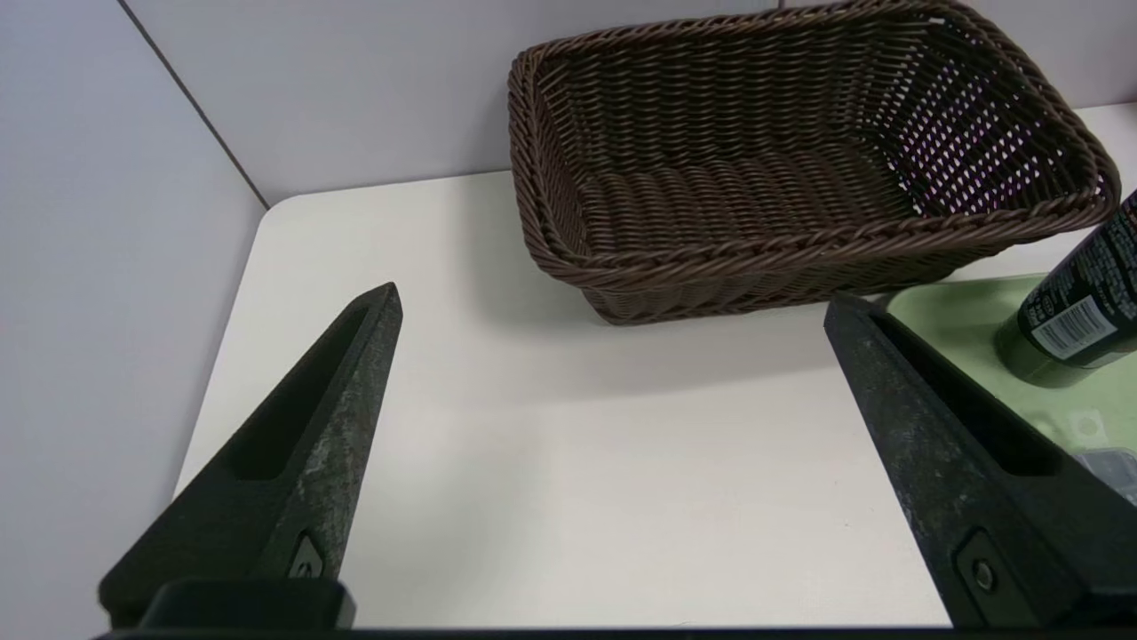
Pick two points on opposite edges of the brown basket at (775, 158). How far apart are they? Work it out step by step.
Physical size: about 30.0 cm
Opposite edges: (516, 190), (1079, 120)
Size in pixels = sqrt((1079 - 516)^2 + (190 - 120)^2) = 567 px
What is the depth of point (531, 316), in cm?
38.2
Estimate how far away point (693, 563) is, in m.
0.288
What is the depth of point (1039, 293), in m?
0.302
